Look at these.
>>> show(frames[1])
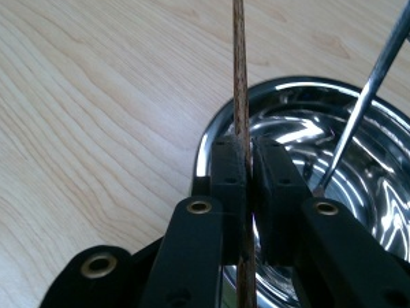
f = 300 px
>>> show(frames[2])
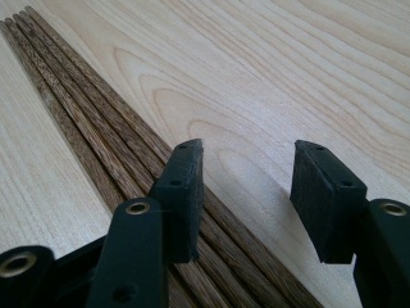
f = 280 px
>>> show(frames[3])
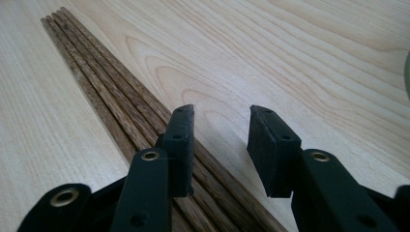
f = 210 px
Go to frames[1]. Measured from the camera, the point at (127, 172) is 19 centimeters away.
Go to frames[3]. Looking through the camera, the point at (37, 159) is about 12 centimeters away.
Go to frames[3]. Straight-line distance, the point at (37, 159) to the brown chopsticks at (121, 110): 5 centimeters.
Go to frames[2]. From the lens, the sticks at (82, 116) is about 14 centimeters away.
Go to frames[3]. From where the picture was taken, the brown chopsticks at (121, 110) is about 13 centimeters away.
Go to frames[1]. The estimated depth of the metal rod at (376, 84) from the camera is 16 centimeters.
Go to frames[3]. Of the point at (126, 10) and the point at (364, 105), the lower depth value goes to the point at (364, 105).
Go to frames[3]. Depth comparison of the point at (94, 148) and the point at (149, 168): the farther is the point at (94, 148).
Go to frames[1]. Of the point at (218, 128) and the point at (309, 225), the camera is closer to the point at (309, 225).
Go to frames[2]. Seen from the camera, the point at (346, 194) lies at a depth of 7 centimeters.
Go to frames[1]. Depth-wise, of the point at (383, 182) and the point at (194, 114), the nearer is the point at (383, 182).
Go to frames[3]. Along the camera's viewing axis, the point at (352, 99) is 12 centimeters out.
